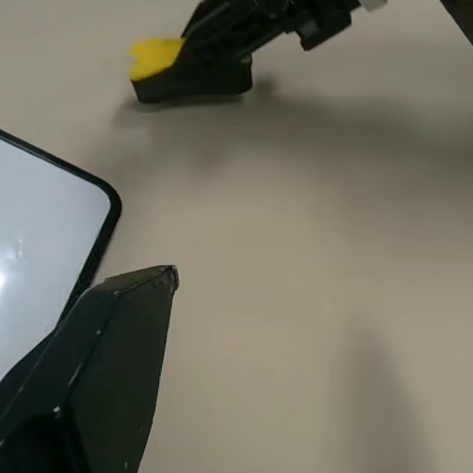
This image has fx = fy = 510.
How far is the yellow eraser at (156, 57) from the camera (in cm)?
27.7
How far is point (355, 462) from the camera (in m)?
0.14
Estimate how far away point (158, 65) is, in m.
0.27
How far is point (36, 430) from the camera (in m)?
0.06
